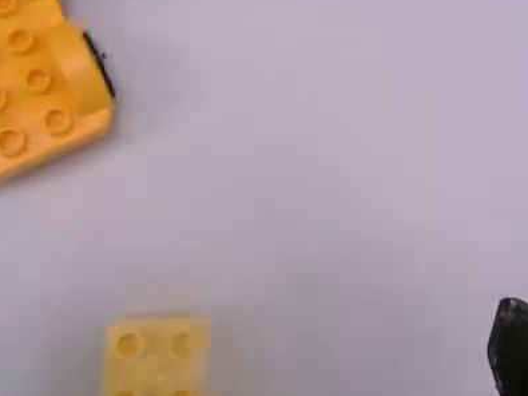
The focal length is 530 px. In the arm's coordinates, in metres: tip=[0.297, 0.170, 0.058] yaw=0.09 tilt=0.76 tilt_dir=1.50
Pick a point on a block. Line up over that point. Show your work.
Block: pixel (154, 380)
Spot straight below the gripper: (201, 316)
Offset right in the image ≈ -0.016 m
Offset up in the image ≈ -0.018 m
Image right, in the arm's axes = (cos(yaw), sin(yaw)) = (cos(0.09), sin(0.09)) = (0.996, 0.090)
Image up, in the arm's axes = (-sin(yaw), cos(yaw)) = (-0.090, 0.996)
Move = offset right × image right + offset up × image up = -0.016 × (0.996, 0.090) + (-0.018) × (-0.090, 0.996) = (-0.014, -0.019) m
New position = tip + move = (0.297, 0.170) + (-0.014, -0.019) = (0.283, 0.151) m
Distance to move = √((-0.014)² + (-0.019)²) = 0.024 m
Already lined up (within 0.02 m)? 0.024 ≥ 0.02, so no
